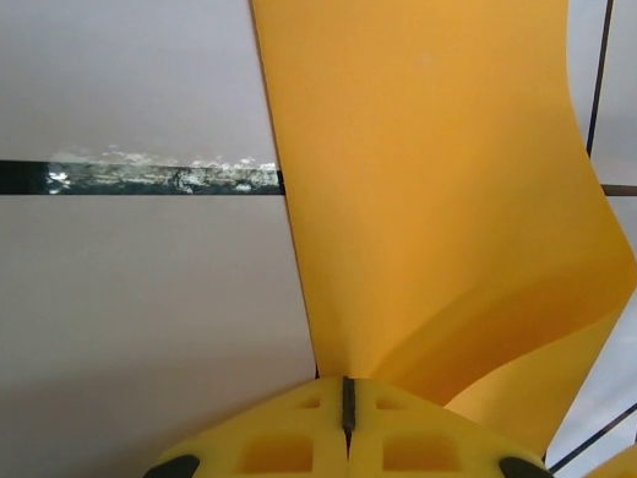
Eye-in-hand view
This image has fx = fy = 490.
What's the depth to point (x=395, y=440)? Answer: About 7.2 cm.
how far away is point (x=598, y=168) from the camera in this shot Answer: About 15.2 cm.
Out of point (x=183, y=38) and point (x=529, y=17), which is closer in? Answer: Point (x=183, y=38).
